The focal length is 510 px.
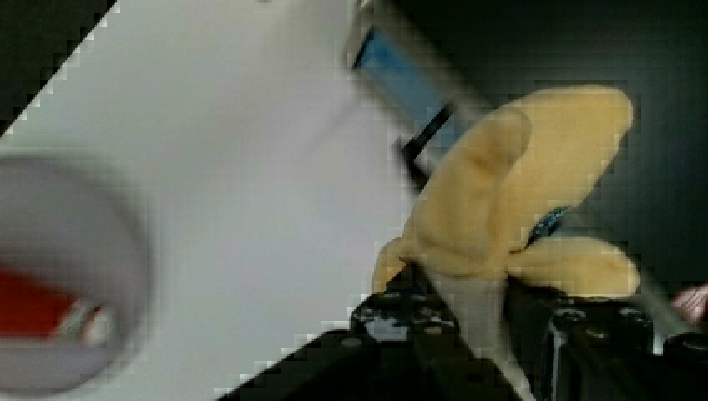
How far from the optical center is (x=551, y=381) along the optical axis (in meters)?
0.130

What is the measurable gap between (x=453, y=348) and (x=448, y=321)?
0.016 meters

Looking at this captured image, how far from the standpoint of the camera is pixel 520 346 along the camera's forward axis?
0.154 metres

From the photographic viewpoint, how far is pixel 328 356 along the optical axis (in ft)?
0.335

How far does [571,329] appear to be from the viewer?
0.392 ft

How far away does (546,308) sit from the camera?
133 mm

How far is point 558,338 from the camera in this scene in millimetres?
125

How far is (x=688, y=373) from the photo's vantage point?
0.094 m

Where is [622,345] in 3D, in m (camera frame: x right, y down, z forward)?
(0.055, 0.032, 0.109)

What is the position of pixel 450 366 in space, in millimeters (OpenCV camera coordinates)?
(15, 30, 90)

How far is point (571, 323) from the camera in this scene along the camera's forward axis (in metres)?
0.122

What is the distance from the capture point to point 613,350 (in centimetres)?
10.7

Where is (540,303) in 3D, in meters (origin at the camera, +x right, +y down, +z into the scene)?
(0.047, 0.029, 0.137)
